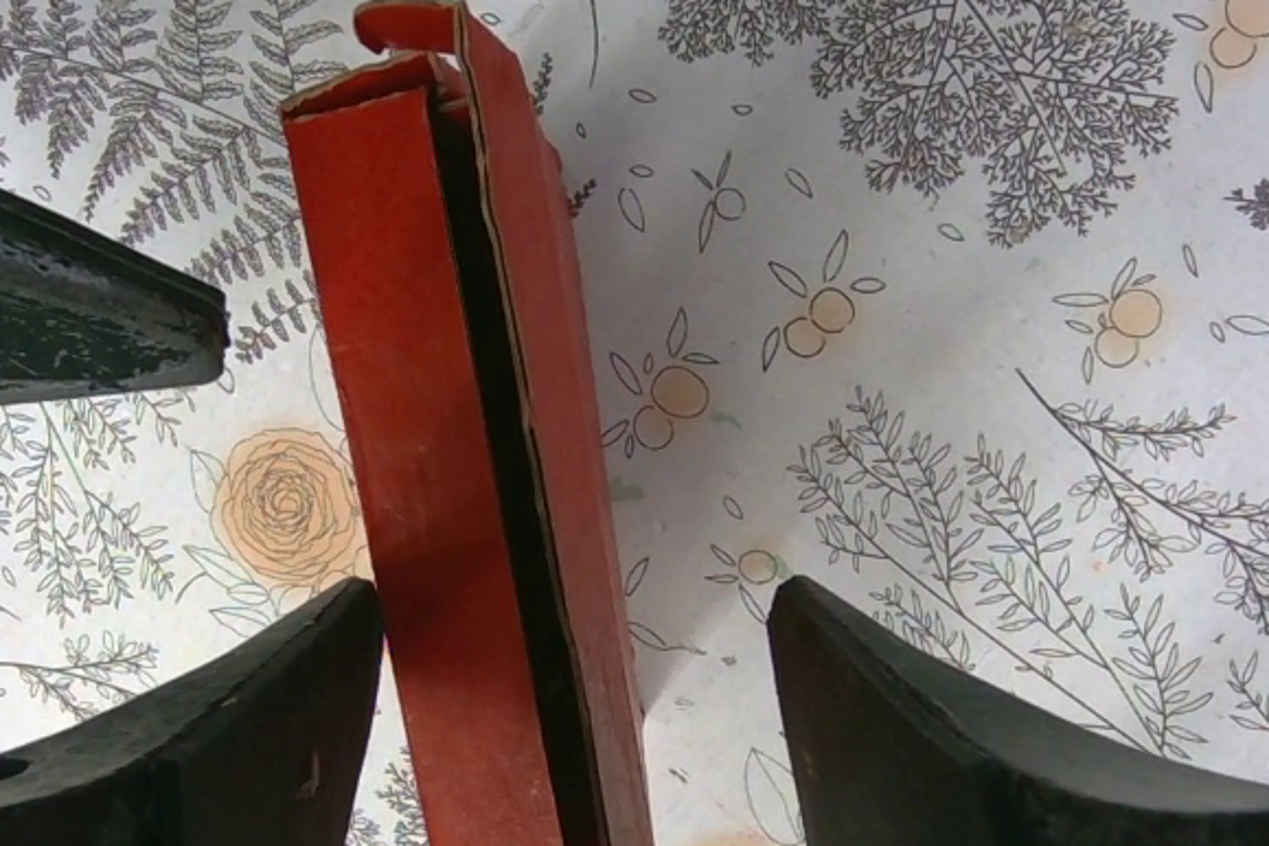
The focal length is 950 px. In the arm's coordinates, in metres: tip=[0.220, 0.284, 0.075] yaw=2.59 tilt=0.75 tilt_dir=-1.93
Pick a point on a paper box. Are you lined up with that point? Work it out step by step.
Paper box: pixel (424, 158)
Spot straight below the gripper: (573, 598)
Gap right in the picture ≈ -0.016 m
Gap up in the picture ≈ 0.064 m
Picture right, in the arm's axes = (cos(yaw), sin(yaw)) = (cos(2.59), sin(2.59)) = (-0.852, 0.524)
Picture up, in the arm's axes = (-sin(yaw), cos(yaw)) = (-0.524, -0.852)
Move = gap right · picture right + gap up · picture up = -0.016 · (-0.852, 0.524) + 0.064 · (-0.524, -0.852) = (-0.020, -0.063) m
New position = tip + move = (0.220, 0.284) + (-0.020, -0.063) = (0.200, 0.221) m
Length of the move = √((-0.020)² + (-0.063)²) = 0.066 m
Lined up (within 0.02 m)? 0.066 ≥ 0.02, so no
